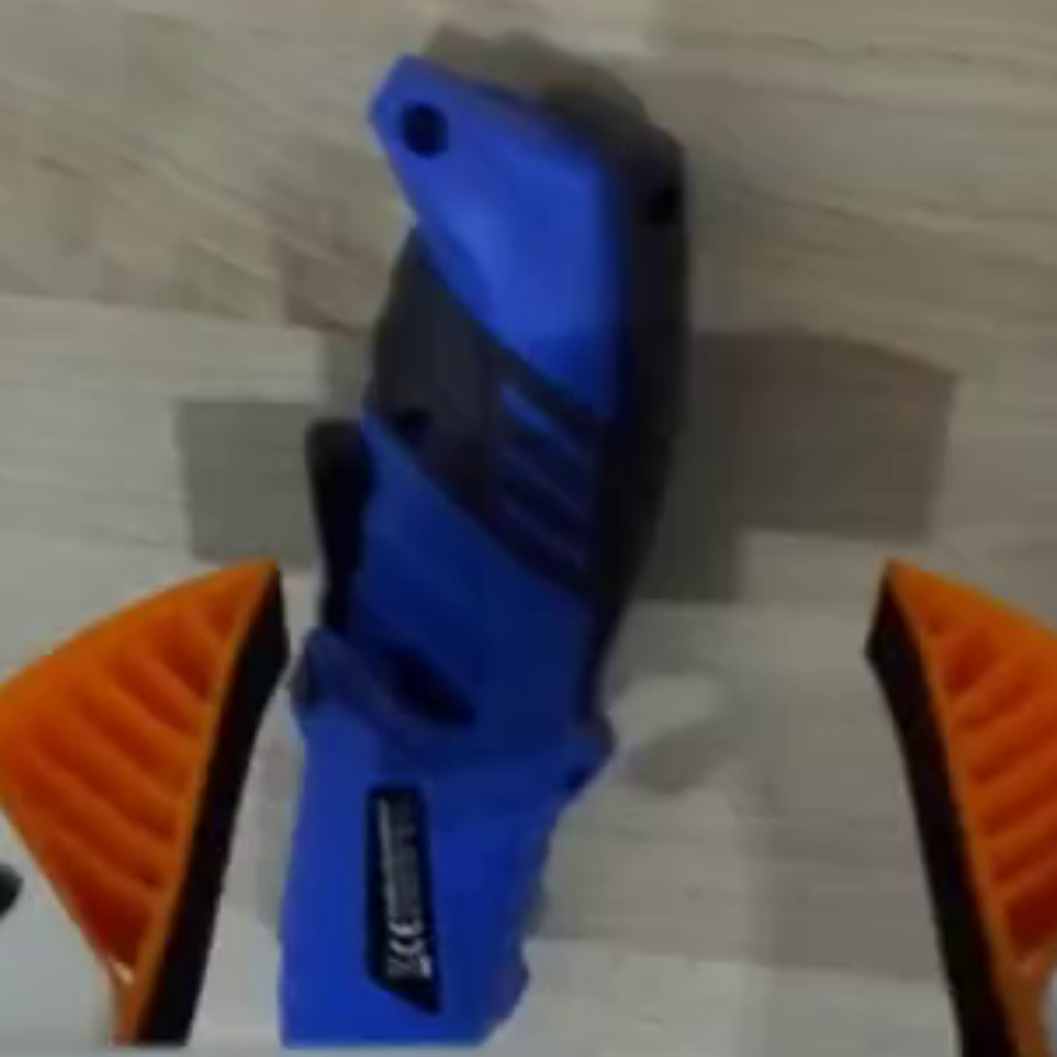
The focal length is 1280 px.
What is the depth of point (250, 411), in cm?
23.6
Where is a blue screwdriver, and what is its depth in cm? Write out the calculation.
Location: (474, 554)
Opposite edges: (322, 528), (635, 584)
Span in pixels = √((635 - 322)² + (584 - 528)²) = 318 px
Real span ≈ 5.6 cm
Distance = focal length · real span / span in pixels = 1280 · 5.6 / 318 = 22.5 cm
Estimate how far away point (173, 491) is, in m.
0.245
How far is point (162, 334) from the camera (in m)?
0.231
